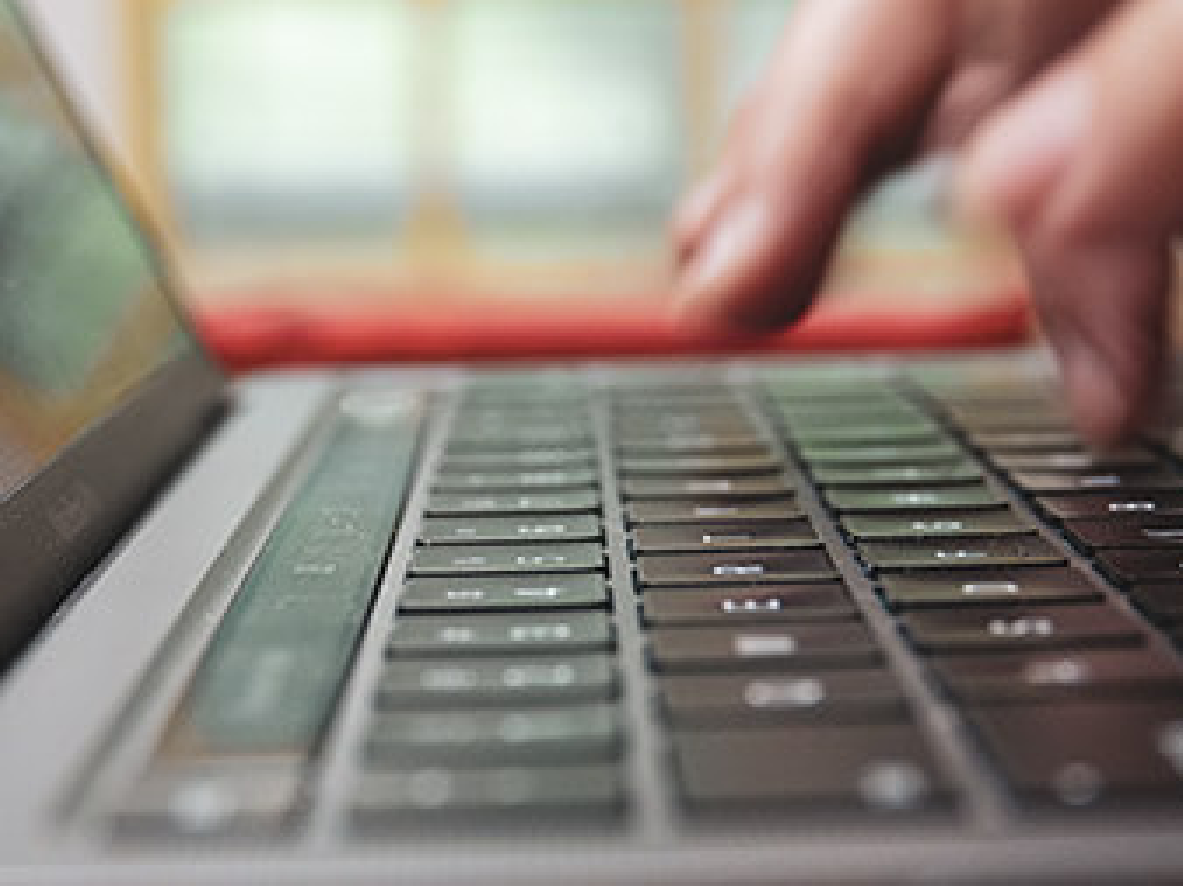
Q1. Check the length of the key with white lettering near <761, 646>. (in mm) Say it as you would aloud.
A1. sixteen millimetres

